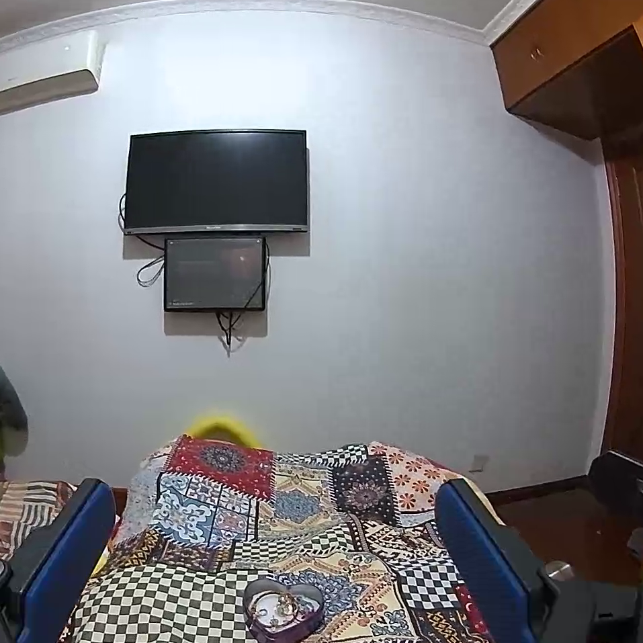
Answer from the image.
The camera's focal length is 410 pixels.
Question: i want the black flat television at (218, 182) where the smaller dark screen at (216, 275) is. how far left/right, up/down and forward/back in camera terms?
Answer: Left: 2mm; down: 368mm; forward: 48mm

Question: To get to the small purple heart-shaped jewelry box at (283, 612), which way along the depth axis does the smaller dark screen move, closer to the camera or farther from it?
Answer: Closer

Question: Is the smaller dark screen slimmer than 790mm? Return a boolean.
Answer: True

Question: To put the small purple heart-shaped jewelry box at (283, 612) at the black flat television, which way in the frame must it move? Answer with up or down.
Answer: Up

